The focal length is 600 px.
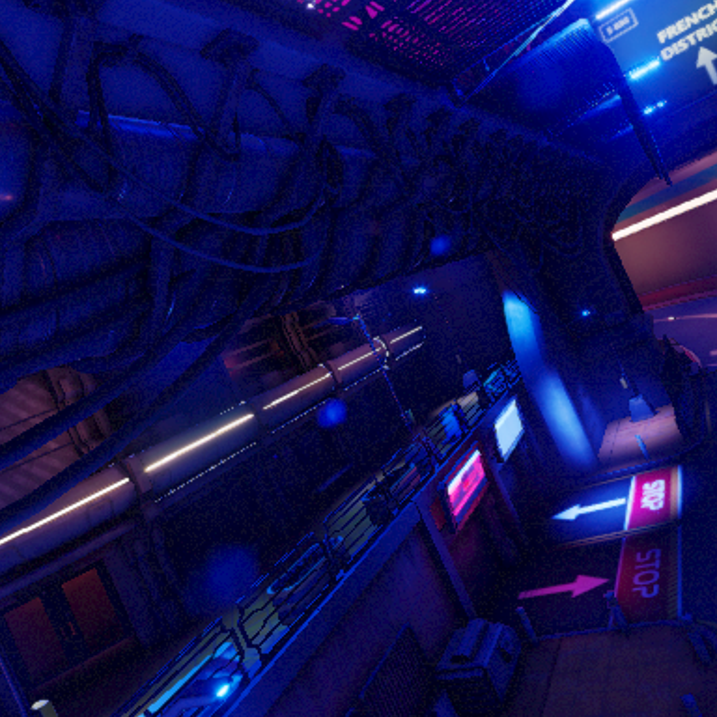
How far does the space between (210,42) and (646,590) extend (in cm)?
1726

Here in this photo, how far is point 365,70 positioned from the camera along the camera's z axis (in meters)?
6.74

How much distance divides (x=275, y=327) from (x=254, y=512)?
7.61 m

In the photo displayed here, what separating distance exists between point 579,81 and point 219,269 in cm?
961

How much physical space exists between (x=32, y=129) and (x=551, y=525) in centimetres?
2254

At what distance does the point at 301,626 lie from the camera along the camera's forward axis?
12.3m

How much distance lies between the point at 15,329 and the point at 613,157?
29.1 metres

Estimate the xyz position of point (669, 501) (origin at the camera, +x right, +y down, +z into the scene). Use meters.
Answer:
(10.81, 4.87, 20.43)

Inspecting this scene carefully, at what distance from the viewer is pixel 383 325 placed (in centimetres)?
3144

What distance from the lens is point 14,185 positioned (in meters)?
4.16

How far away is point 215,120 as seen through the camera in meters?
5.14

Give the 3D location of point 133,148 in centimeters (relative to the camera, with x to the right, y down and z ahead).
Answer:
(-184, -175, 493)

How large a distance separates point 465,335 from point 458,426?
10.4 meters

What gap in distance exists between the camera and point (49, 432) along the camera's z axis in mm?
4430

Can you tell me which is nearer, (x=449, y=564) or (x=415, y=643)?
(x=415, y=643)

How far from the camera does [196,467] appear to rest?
60.0ft

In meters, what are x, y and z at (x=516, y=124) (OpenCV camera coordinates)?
(3.61, -5.35, 13.02)

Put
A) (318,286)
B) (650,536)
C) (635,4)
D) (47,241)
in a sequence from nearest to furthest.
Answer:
(47,241) < (318,286) < (650,536) < (635,4)

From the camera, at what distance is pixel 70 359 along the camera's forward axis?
19.4 feet

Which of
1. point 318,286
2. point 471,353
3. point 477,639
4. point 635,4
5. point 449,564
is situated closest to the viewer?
point 318,286

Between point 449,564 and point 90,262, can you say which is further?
point 449,564

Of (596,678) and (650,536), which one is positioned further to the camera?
(650,536)

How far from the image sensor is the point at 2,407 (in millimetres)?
15742
